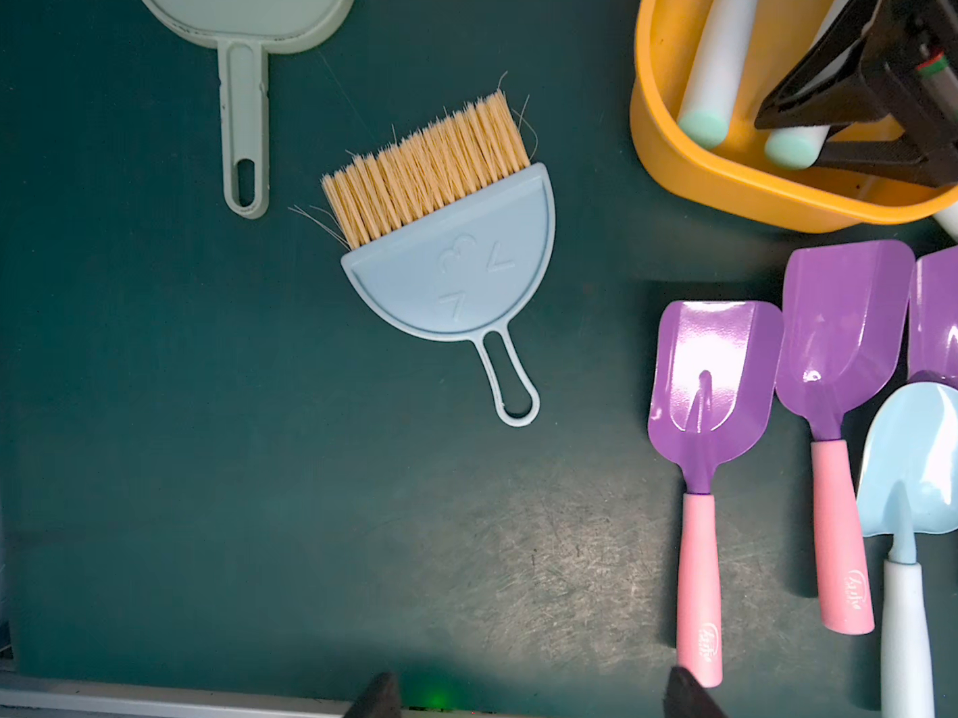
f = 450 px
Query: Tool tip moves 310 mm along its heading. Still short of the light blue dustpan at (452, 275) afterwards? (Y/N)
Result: N
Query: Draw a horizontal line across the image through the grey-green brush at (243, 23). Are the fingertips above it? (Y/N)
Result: N
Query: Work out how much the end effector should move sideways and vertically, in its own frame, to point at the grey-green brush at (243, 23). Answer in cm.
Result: Left: 14.8 cm, then up: 14.9 cm
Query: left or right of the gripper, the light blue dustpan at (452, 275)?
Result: Left
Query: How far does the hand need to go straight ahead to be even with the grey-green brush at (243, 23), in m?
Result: 0.228 m
